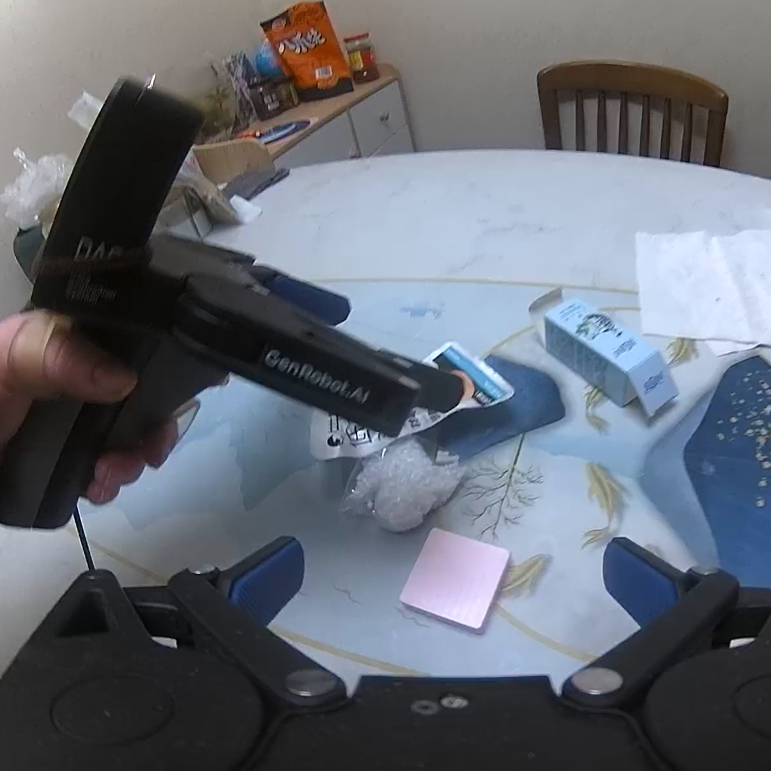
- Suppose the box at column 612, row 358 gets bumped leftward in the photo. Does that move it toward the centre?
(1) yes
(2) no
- (1)
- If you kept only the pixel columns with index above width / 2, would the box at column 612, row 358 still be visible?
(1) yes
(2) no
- (1)
